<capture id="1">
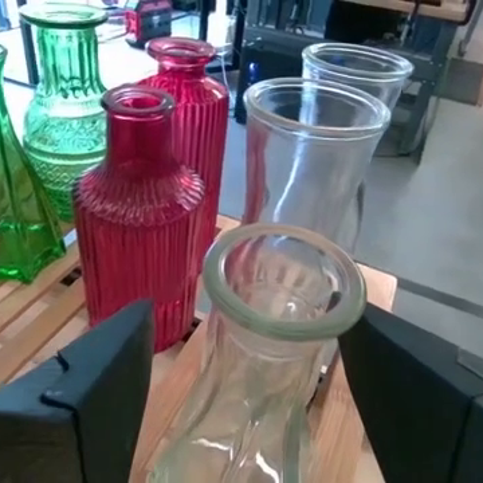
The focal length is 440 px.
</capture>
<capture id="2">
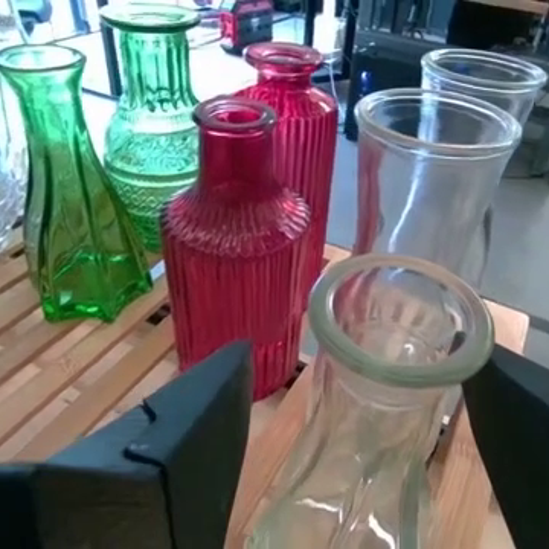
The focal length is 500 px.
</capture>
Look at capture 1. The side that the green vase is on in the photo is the left.
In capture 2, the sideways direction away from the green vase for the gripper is right.
